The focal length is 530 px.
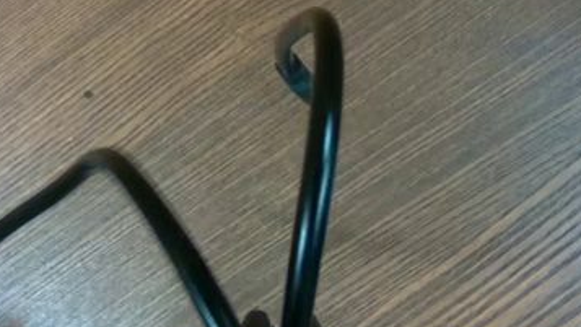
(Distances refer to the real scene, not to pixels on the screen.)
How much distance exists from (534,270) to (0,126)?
0.238m

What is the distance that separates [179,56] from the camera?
0.757 ft

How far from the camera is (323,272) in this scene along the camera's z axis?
22.3cm

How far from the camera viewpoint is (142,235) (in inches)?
8.94

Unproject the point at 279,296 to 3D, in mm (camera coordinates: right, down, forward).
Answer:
(-5, 56, 224)

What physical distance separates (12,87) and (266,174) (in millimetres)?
121

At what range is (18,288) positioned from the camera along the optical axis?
0.749 feet

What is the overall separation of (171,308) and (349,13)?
148 millimetres

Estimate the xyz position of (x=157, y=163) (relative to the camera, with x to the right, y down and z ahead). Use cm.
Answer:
(-5.8, 0.0, 22.9)

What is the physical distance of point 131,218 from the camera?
228 millimetres

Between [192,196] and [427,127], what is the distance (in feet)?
0.341

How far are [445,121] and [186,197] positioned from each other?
0.115m

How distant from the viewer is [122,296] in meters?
0.226

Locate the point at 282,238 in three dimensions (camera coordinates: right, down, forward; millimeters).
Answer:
(-3, 31, 225)

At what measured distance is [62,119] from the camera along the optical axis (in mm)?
232

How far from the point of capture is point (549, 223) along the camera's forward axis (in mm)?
220

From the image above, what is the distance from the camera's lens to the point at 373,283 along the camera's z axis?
22.2cm

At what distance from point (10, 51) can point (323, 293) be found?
0.576 feet
